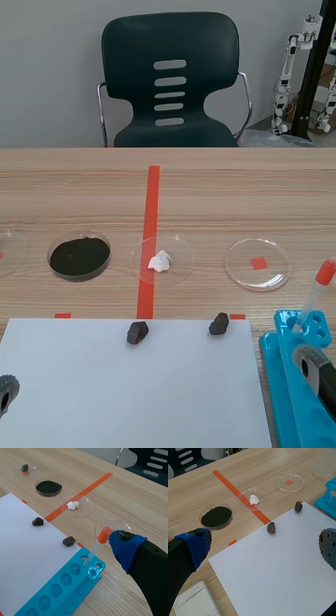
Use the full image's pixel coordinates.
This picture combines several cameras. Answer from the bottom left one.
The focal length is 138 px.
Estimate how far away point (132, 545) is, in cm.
8.7
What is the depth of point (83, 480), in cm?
47.3
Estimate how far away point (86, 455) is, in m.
0.582
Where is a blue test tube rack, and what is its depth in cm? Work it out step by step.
Pixel: (61, 591)
Edge pixels: (49, 579), (77, 607)
Size in pixels = √((77 - 49)² + (607 - 579)²) = 40 px
Physical size ≈ 6.8 cm
Distance = focal length × physical size / size in pixels = 138 × 6.8 / 40 = 23.5 cm
